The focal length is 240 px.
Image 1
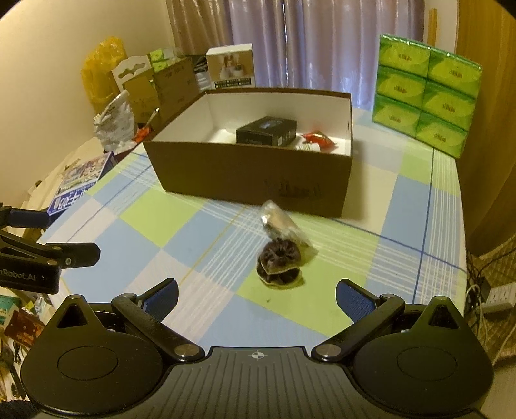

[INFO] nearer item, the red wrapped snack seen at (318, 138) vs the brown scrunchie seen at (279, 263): the brown scrunchie
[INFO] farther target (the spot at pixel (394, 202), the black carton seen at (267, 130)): the black carton seen at (267, 130)
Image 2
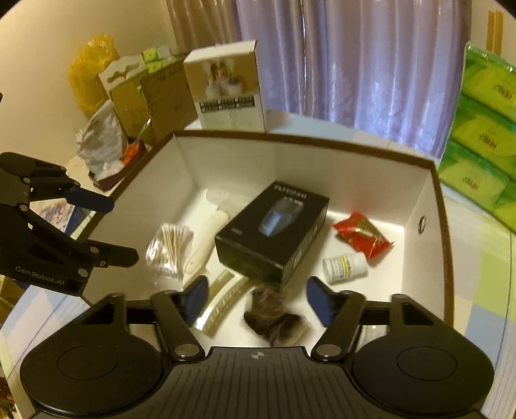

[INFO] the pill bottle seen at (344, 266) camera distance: 249mm
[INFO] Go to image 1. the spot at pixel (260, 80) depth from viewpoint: 1530mm
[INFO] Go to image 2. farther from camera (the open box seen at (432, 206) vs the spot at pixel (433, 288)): the open box seen at (432, 206)
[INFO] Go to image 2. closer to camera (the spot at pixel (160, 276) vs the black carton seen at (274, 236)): the black carton seen at (274, 236)
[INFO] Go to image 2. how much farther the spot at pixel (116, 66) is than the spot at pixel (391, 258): 717mm
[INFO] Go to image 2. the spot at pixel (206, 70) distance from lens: 369mm
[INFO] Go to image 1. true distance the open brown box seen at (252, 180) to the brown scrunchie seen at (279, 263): 140mm
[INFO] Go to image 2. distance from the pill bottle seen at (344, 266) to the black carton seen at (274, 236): 85mm
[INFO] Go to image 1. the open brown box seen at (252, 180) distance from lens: 363mm
